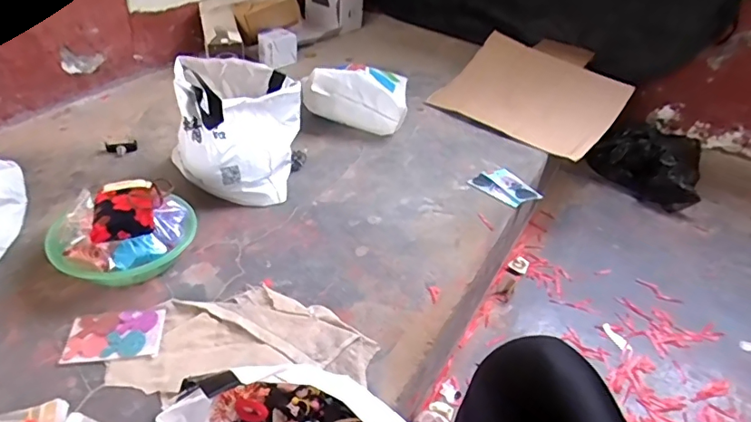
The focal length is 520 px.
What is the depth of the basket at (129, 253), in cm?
92.4
